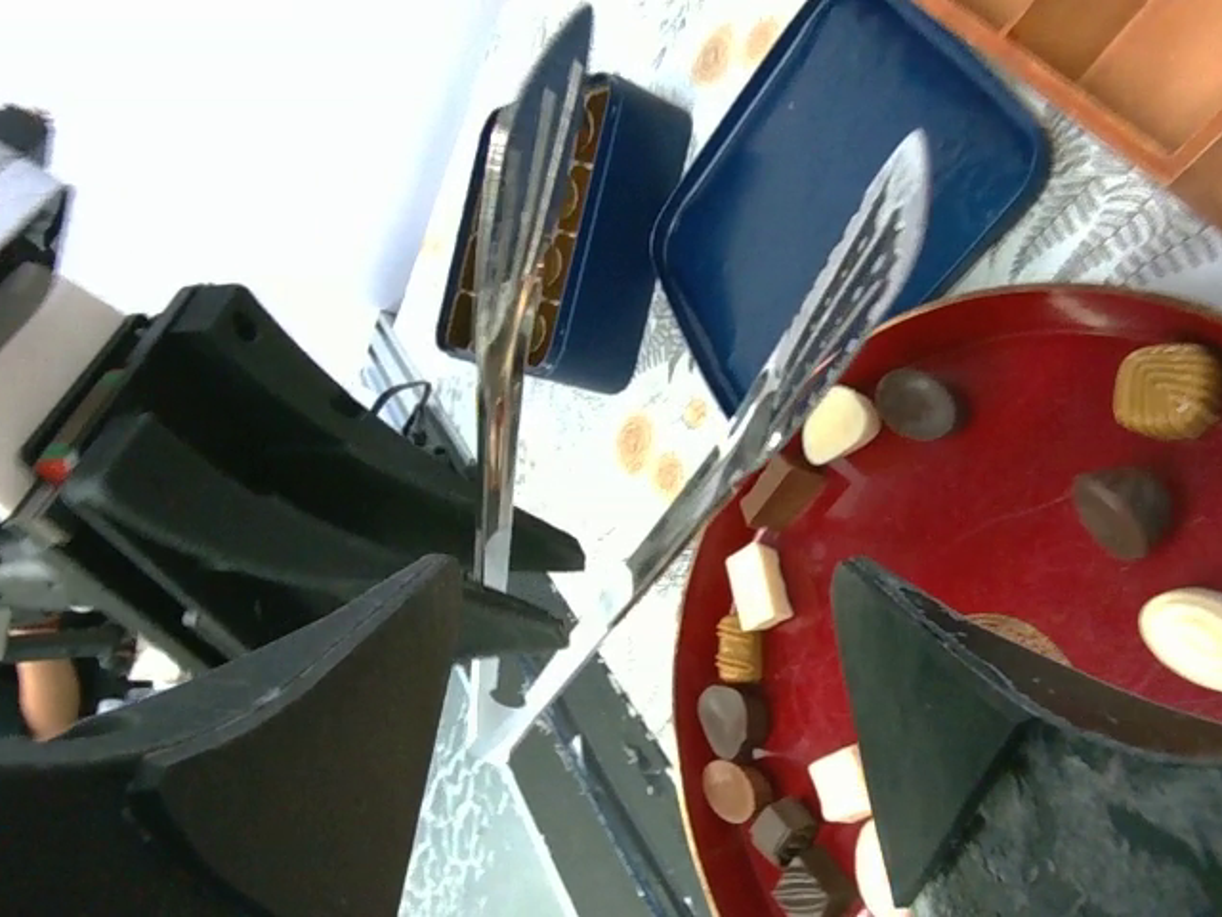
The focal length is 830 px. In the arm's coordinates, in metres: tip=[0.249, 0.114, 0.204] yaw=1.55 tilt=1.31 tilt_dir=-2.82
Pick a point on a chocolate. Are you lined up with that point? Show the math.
Chocolate: at (1117, 495)
Where the gripper would land if lowered vertically: (1120, 623)
Offset right in the image ≈ 0.011 m
Offset up in the image ≈ 0.038 m
Image right, in the arm's axes = (cos(yaw), sin(yaw)) = (cos(1.55), sin(1.55)) = (0.021, 1.000)
Image up, in the arm's axes = (-sin(yaw), cos(yaw)) = (-1.000, 0.021)
Move = offset right × image right + offset up × image up = 0.011 × (0.021, 1.000) + 0.038 × (-1.000, 0.021) = (-0.038, 0.012) m
Goal = tip + move = (0.249, 0.114) + (-0.038, 0.012) = (0.211, 0.126) m
Distance to move = √((-0.038)² + 0.012²) = 0.040 m
Lined up (within 0.02 m)? 0.040 ≥ 0.02, so no
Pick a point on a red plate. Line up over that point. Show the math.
Red plate: at (949, 507)
Where the gripper would land if lowered vertically: (1120, 623)
Offset right in the image ≈ -0.057 m
Offset up in the image ≈ 0.049 m
Image right, in the arm's axes = (cos(yaw), sin(yaw)) = (cos(1.55), sin(1.55)) = (0.021, 1.000)
Image up, in the arm's axes = (-sin(yaw), cos(yaw)) = (-1.000, 0.021)
Move = offset right × image right + offset up × image up = -0.057 × (0.021, 1.000) + 0.049 × (-1.000, 0.021) = (-0.050, -0.056) m
Goal = tip + move = (0.249, 0.114) + (-0.050, -0.056) = (0.199, 0.058) m
Distance to move = √((-0.050)² + (-0.056)²) = 0.075 m
Lined up to begin with (within 0.02 m)? 0.075 ≥ 0.02, so no
